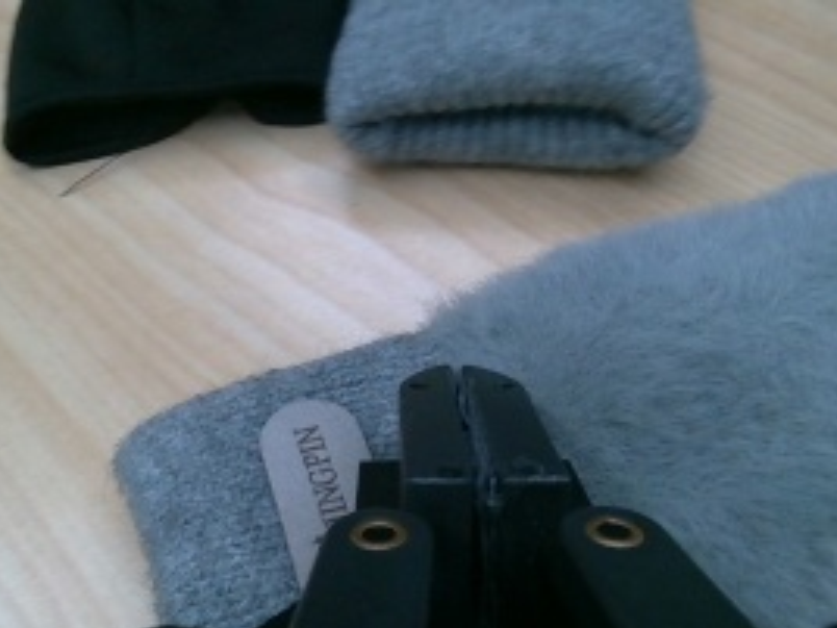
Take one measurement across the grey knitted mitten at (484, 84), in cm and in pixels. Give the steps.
True size ≈ 8.1 cm
Edges: (329, 84), (701, 84)
Size in the image = 701 - 329 = 372 px
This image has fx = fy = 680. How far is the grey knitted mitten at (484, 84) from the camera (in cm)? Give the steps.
Depth = focal length × true size / size in the image = 680 × 8.1 / 372 = 14.8 cm
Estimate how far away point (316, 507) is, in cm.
10.4
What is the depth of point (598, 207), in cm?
16.5
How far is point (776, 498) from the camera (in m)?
0.105
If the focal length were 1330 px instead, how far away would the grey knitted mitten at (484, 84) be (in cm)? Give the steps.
Depth = focal length × true size / size in the image = 1330 × 8.1 / 372 = 29.0 cm
